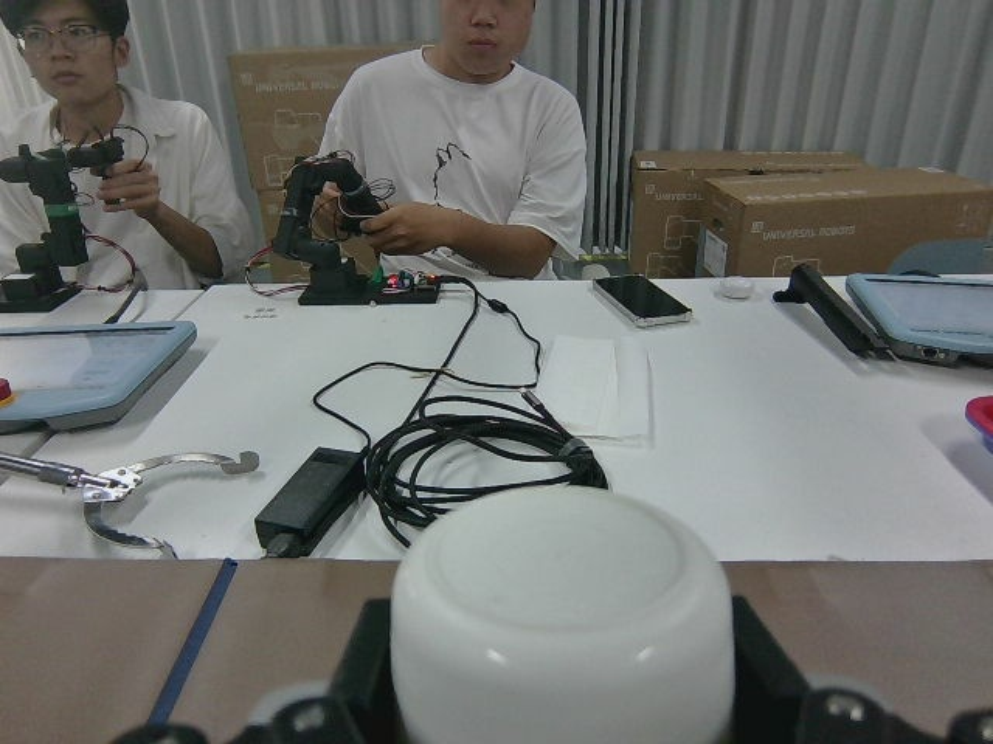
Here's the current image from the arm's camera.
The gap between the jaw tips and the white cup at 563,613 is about 2.2 in.
